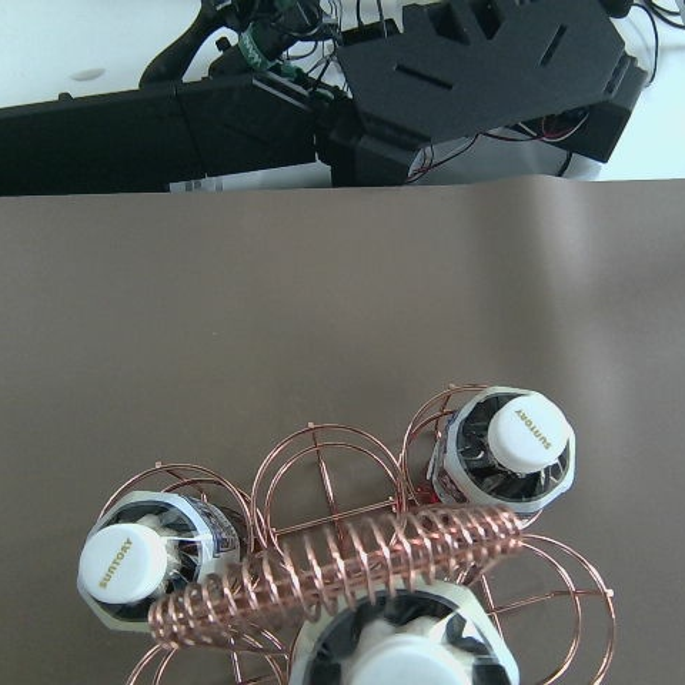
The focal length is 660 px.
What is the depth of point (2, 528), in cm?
45.2
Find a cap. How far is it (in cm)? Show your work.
Pixel: (124, 557)
Edge pixels: (80, 563), (167, 563)
Size in pixels = 167 - 80 = 87 px
Physical size ≈ 3.2 cm
Depth = focal length * physical size / size in pixels = 660 * 3.2 / 87 = 24.3 cm
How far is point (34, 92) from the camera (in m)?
0.63
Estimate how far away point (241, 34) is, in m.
0.60
